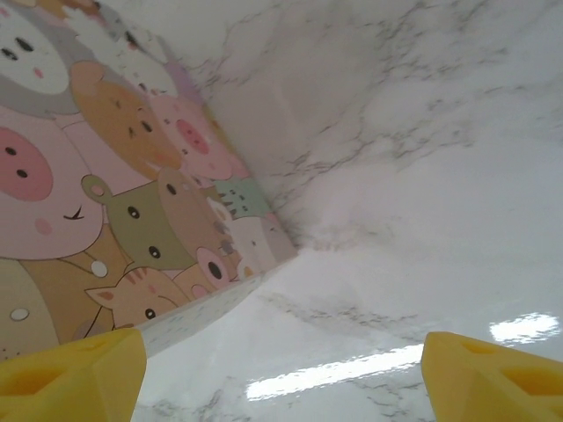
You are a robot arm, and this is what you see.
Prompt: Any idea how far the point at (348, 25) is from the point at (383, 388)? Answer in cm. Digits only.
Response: 24.1

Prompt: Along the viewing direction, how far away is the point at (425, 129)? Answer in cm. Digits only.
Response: 21.2

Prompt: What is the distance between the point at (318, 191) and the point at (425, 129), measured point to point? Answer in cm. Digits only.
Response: 7.7

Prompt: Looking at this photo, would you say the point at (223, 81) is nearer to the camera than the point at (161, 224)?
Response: No.

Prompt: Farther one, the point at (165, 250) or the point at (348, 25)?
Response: point at (348, 25)

